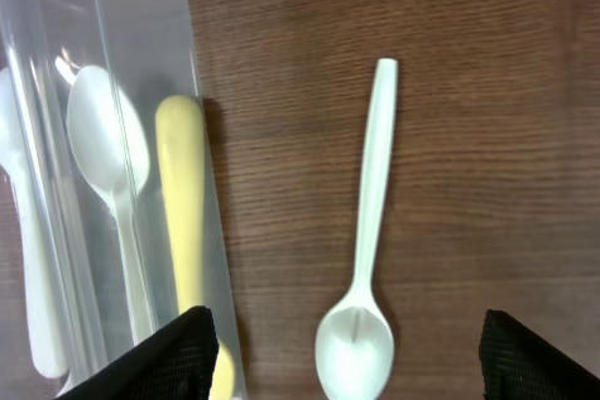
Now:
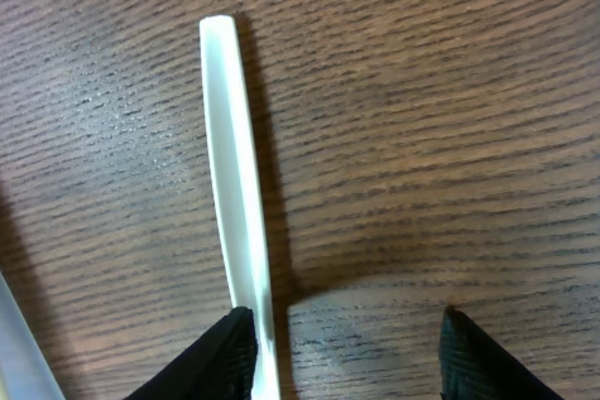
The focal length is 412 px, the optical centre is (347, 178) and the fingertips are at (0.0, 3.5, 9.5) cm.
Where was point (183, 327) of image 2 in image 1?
[318, 225]
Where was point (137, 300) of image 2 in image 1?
[291, 205]
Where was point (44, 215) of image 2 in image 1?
[248, 146]
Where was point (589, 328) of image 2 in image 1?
[546, 249]
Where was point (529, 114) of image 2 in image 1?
[530, 132]
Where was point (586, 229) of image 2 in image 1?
[550, 194]
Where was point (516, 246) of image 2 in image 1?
[515, 198]
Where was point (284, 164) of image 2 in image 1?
[403, 138]
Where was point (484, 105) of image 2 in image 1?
[509, 124]
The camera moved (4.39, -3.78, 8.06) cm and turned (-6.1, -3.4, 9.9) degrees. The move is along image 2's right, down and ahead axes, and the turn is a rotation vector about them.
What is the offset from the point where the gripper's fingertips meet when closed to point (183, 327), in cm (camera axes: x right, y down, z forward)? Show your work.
Match in image 1: (318, 225)
Lens distortion: small
Without the rotation = (318, 225) rotated by (6.1, 3.4, -9.9) degrees = (347, 183)
Parallax in x = 347 - 183 = 164 px
Pixels from centre = 347 - 347 = 0 px
Depth = (focal length × move right - pixels from centre × move ahead) / parallax = (412 × 4.39 - 0 × 8.06) / 164 = (1808.68 - 0) / 164 = 1808.68 / 164 = 11.0 cm
Right of the camera = (x - centre x) × depth / focal length = (183 - 347) × 11.0 / 412 = -4.4 cm
Down from the camera = (y - centre y) × depth / focal length = (327 - 178) × 11.0 / 412 = 4.0 cm
From the fingertips = (right, down, depth) - fingertips = (-4.4, 4.0, 11.0) - (0.0, 3.5, 9.5) = (-4.4, 0.5, 1.5) cm
Between the fingers? maybe
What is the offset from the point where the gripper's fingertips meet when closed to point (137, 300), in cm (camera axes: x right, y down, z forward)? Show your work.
Match in image 1: (291, 205)
Lens distortion: small
Without the rotation = (291, 205) rotated by (6.1, 3.4, -9.9) degrees = (317, 168)
Parallax in x = 317 - 137 = 180 px
Pixels from centre = 317 - 347 = -30 px
Depth = (focal length × move right - pixels from centre × move ahead) / parallax = (412 × 4.39 - (-30) × 8.06) / 180 = (1808.68 - (-241.8)) / 180 = 2050.48 / 180 = 11.4 cm
Right of the camera = (x - centre x) × depth / focal length = (137 - 347) × 11.4 / 412 = -5.8 cm
Down from the camera = (y - centre y) × depth / focal length = (300 - 178) × 11.4 / 412 = 3.4 cm
From the fingertips = (right, down, depth) - fingertips = (-5.8, 3.4, 11.4) - (0.0, 3.5, 9.5) = (-5.8, -0.1, 1.9) cm
Between the fingers? no
